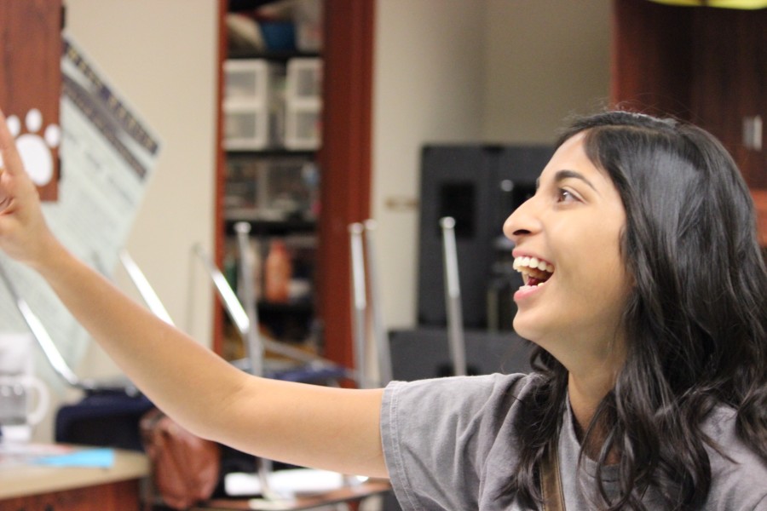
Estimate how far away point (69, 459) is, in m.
2.694
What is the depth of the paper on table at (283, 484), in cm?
321.1
